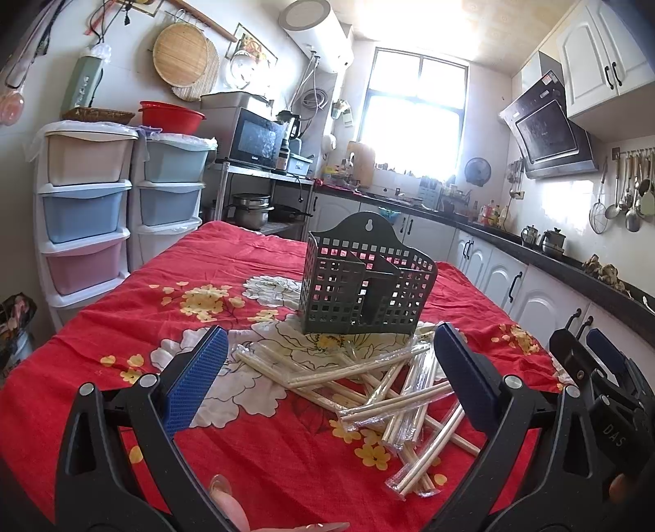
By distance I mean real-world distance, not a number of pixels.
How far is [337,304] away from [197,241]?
0.400m

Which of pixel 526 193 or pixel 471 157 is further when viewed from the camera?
pixel 471 157

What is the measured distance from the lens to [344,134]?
238.1 centimetres

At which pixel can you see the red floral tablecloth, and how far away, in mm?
[123, 303], 251 mm

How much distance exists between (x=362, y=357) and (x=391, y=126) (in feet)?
8.710

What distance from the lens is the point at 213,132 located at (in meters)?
0.970

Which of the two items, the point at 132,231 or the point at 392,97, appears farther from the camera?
the point at 392,97

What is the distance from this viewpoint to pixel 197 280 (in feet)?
1.189

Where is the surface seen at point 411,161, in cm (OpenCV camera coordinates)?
(87.2, -102.4, 235.3)

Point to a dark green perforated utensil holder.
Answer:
(362, 282)

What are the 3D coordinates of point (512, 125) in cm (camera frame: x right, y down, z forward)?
(143.8, -104.8, 134.7)

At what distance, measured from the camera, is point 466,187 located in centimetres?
215.3

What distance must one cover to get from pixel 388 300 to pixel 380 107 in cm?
269.5

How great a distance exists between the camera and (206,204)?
4.136 ft

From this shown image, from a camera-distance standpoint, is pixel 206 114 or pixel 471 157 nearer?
pixel 206 114

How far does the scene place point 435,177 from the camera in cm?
230.8

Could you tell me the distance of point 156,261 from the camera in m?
0.385

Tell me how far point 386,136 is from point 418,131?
1.186ft

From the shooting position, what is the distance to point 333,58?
167.4 centimetres
